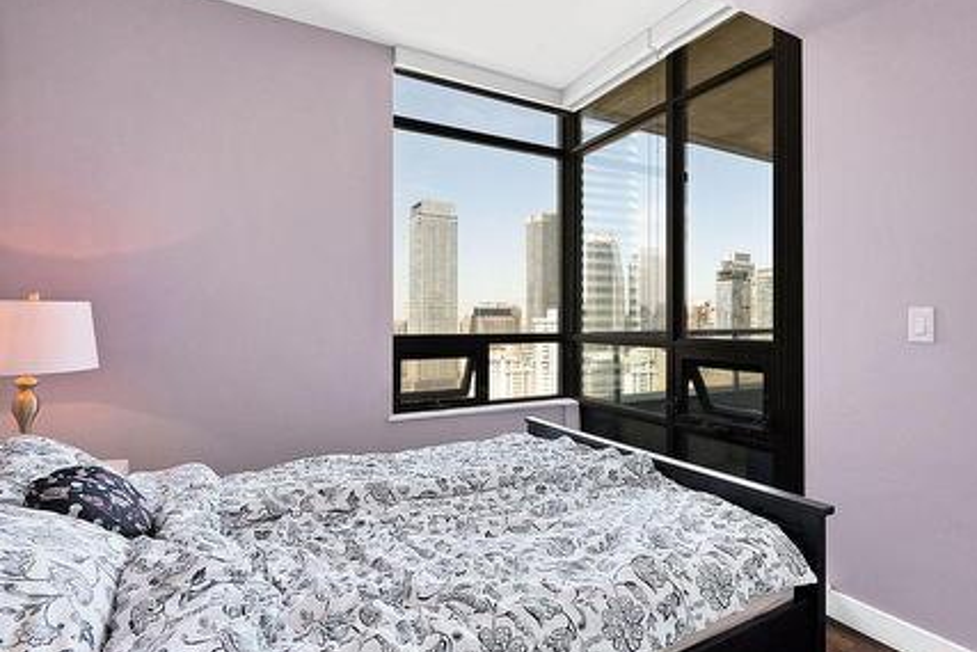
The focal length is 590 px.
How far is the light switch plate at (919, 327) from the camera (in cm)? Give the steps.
Edges: (920, 305), (920, 344)
Actual span ~ 13.1 cm
Apparent span = 344 - 305 = 39 px
Distance from the camera = focal length * actual span / apparent span = 590 * 13.1 / 39 = 198.2 cm
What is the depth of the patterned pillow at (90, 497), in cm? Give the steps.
Edges: (28, 486), (156, 524)
Actual span ~ 29.7 cm
Apparent span = sqrt((156 - 28)**2 + (524 - 486)**2) = 134 px
Distance from the camera = focal length * actual span / apparent span = 590 * 29.7 / 134 = 130.8 cm
